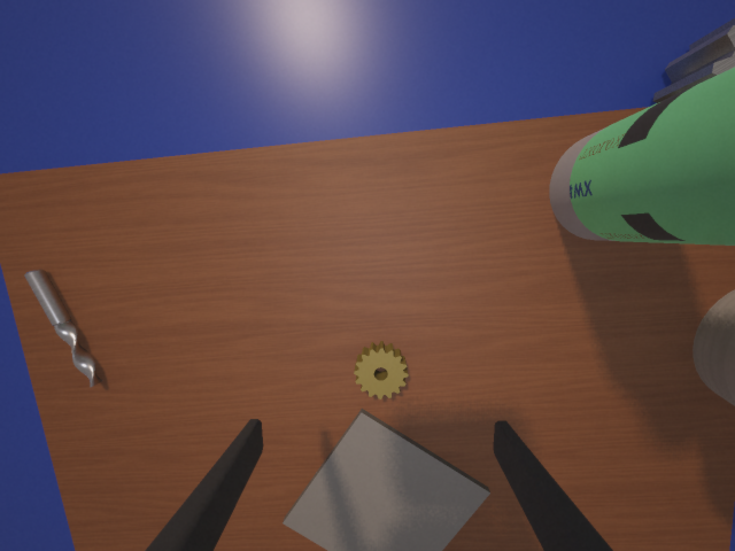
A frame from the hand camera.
Question: In this image, how far are the gripper's fingertips from the drill bit?
1. 6.7 inches
2. 26.7 inches
3. 13.4 inches
4. 53.5 inches
Answer: 1. 6.7 inches

Question: From the wrist cam's point of view, where is the tile relative to the gripper's aim, horizontally and vertically?
1. 0.2 inches to the right / 2.8 inches down
2. 0.2 inches to the right / 2.8 inches up
Answer: 1. 0.2 inches to the right / 2.8 inches down

Question: Is the surface at (620, 198) to the gripper's left or to its right?
1. right
2. left
Answer: 1. right

Question: lateral offset of the surface at (650, 538) from the end effector's fingertips.
1. 5.9 inches to the right
2. 5.9 inches to the left
Answer: 1. 5.9 inches to the right

Question: Determine if the end effector, advanced 4 inches along its pointing direction, would still be short of the gear @ (379, 378).
1. No
2. Yes
Answer: 1. No

Question: Range to the tile?
1. 22.9 inches
2. 12.0 inches
3. 6.3 inches
4. 43.8 inches
Answer: 3. 6.3 inches

Question: How far is the surface at (393, 172) from where the fingertips are?
1. 9.0 inches
2. 18.4 inches
3. 4.4 inches
4. 2.1 inches
Answer: 3. 4.4 inches

Question: Distance the end effector must still advance to come level with the surface at (620, 198), in inches?
Answer: 0.5 inches.

